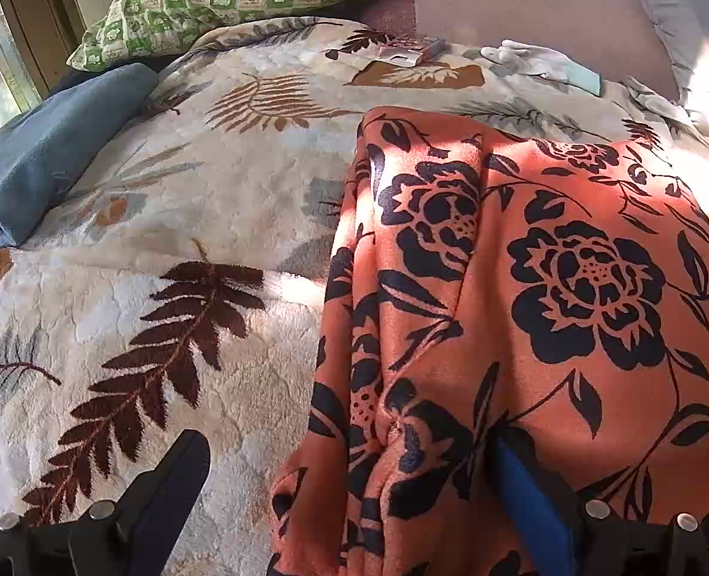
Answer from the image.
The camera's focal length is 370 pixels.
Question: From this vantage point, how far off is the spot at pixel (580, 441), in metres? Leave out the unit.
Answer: 0.09

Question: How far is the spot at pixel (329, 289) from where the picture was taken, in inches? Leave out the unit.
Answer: 6

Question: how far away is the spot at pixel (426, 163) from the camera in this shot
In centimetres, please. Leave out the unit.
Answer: 15

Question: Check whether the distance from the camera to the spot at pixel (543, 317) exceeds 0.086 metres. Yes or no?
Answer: Yes.

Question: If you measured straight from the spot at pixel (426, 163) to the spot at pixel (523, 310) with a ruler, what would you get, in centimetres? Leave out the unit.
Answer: 7

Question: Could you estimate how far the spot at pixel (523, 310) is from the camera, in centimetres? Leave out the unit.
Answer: 11

